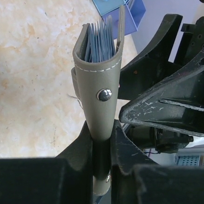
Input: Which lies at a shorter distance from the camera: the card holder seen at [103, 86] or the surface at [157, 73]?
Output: the card holder seen at [103, 86]
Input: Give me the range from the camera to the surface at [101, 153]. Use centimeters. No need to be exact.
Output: 11 cm
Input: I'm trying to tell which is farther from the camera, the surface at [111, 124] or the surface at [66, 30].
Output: the surface at [66, 30]
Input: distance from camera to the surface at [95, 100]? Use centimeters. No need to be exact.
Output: 9 cm
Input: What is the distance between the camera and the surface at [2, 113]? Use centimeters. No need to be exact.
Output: 28 cm
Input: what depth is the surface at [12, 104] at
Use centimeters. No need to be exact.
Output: 29 cm
